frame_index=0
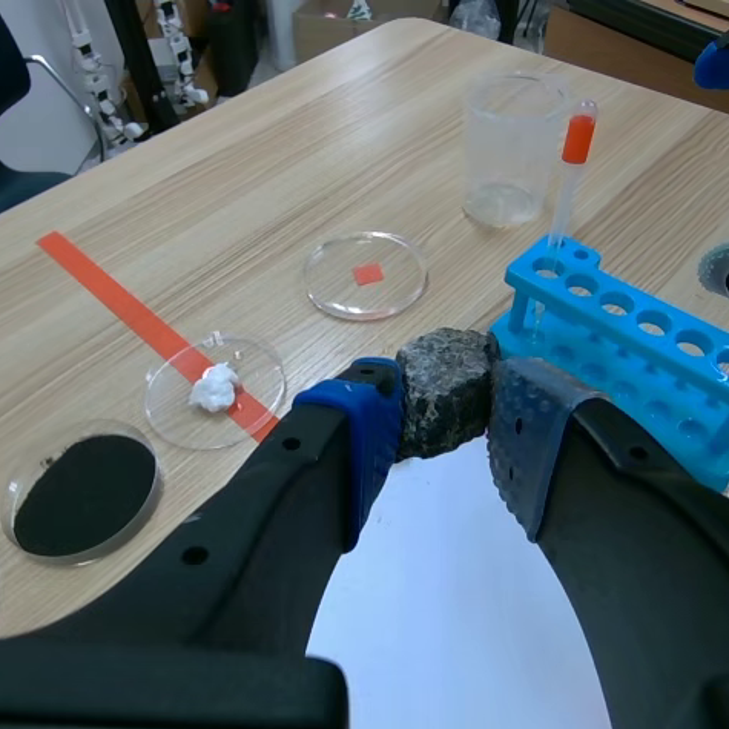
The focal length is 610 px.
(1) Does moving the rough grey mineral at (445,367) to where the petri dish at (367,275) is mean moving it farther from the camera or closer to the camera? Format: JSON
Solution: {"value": "farther"}
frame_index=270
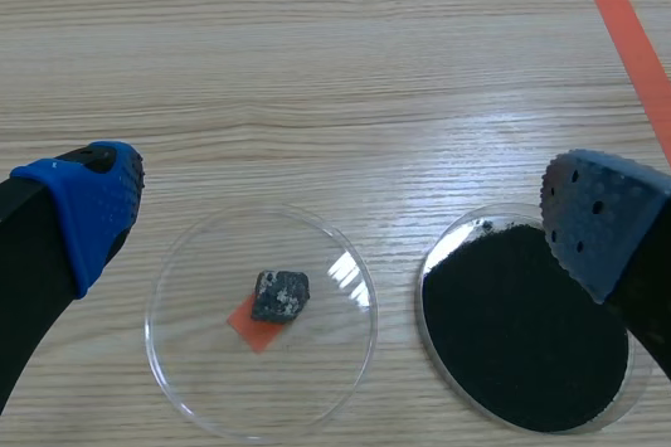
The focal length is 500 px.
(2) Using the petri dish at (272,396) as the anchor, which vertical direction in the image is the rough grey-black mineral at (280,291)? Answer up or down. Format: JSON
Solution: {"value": "up"}
